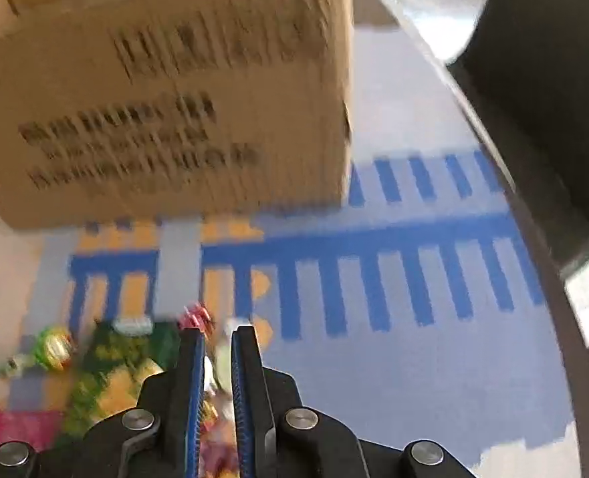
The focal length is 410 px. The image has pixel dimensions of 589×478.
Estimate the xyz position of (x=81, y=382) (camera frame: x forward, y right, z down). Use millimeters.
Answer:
(165, -96, 68)

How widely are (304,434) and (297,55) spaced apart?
0.441 ft

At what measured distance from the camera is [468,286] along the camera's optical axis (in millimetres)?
211

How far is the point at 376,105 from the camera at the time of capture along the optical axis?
298mm

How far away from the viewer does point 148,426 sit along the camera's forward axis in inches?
3.03

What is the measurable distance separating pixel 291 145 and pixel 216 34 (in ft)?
0.227

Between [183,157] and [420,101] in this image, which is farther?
[420,101]

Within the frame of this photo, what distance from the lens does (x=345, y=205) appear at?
24.6 cm

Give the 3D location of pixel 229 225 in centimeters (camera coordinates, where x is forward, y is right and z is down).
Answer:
(24.3, -3.8, -0.8)

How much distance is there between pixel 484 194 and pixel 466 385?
0.122 meters

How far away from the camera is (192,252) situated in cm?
23.3

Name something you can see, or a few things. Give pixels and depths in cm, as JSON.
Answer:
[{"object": "box", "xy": [157, 69], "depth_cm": 15.1}, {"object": "pink packet", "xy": [17, 426], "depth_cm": 15.8}, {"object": "green-yellow packet", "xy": [110, 370], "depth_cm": 17.0}]

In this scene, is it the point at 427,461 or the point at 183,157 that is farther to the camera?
the point at 183,157

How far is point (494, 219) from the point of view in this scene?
0.767 ft

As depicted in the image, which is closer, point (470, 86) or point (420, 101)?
point (420, 101)

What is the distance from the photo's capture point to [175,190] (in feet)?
0.723

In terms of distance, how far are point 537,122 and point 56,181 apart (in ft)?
2.196

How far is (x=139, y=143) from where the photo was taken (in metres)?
0.186
